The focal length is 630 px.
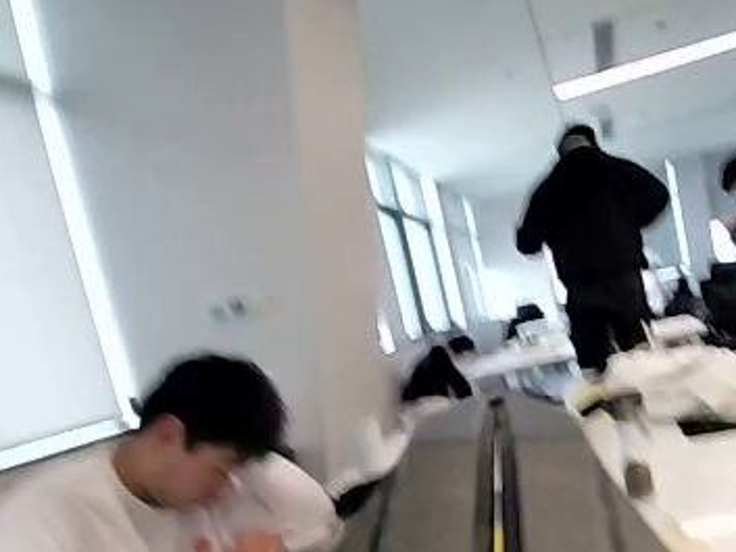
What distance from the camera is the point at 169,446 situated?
1053 mm

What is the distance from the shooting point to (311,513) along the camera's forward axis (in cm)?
125.3

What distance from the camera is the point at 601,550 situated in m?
0.06

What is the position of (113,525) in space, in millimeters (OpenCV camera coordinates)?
(-395, 393, 1018)

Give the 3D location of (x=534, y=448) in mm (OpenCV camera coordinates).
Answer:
(20, 21, 73)

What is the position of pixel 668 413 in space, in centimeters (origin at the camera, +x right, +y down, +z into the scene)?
(67.7, 30.3, 132.3)

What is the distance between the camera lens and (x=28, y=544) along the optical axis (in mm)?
903

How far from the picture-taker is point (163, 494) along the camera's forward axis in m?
1.07

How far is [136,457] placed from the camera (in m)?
1.07

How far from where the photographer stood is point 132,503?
3.513 feet

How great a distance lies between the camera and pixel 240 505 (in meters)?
1.26

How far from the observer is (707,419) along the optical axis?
1.25 meters
